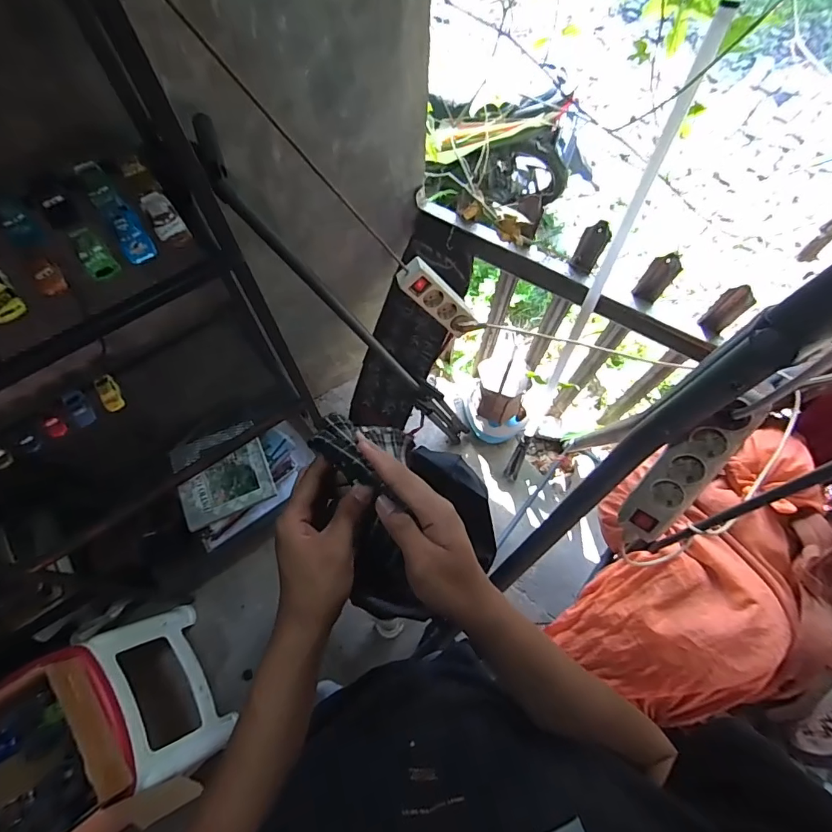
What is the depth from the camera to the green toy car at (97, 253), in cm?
55.5
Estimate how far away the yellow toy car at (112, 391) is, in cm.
91.0
